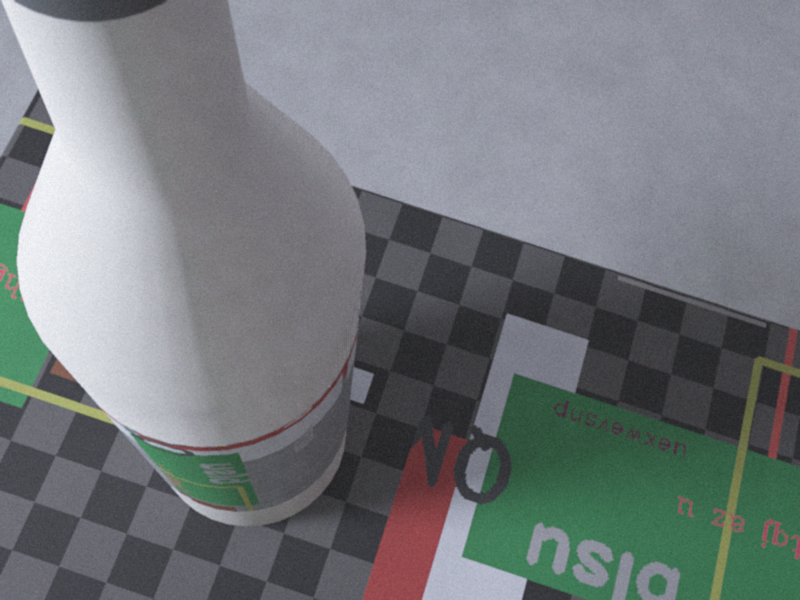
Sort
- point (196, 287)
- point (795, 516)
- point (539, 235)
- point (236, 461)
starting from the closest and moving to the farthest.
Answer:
point (196, 287) < point (236, 461) < point (795, 516) < point (539, 235)

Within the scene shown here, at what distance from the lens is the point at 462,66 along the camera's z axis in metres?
1.20

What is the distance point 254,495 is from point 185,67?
0.656 ft

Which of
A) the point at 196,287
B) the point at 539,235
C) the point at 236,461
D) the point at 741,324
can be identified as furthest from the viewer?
the point at 539,235

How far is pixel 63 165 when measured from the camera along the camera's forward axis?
0.16 meters

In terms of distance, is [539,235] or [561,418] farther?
[539,235]

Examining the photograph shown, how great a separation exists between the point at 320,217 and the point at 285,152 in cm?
1.8

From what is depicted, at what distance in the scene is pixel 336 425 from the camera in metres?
0.29

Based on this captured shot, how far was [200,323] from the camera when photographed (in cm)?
17.7

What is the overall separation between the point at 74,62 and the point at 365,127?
1050 millimetres

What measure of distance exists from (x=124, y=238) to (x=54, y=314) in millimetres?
37

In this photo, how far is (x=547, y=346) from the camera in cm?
40.5

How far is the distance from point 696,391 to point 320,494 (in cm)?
16.6

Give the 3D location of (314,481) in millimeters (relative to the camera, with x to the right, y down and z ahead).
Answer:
(-30, 65, 335)

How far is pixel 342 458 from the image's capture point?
0.38 m

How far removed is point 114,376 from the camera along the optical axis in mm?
190

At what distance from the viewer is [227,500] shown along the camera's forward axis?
1.009ft

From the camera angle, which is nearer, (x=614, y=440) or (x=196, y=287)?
(x=196, y=287)

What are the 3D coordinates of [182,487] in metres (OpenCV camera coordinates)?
(-0.070, 0.061, 0.305)

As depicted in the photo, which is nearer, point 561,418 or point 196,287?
point 196,287

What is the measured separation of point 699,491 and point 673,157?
856 mm

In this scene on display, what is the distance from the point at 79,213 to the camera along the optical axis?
163 mm

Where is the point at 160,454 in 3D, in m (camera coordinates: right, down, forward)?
(-0.064, 0.041, 0.250)
